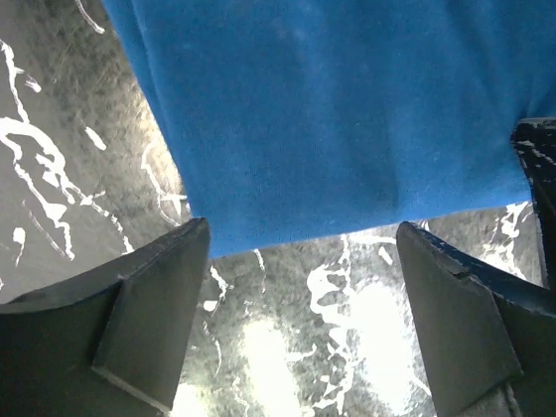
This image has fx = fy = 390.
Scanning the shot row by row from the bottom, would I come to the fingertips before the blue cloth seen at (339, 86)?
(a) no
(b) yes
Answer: b
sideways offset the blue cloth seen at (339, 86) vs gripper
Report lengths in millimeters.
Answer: right: 14 millimeters
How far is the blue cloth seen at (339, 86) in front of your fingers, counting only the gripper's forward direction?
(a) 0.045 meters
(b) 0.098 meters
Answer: a
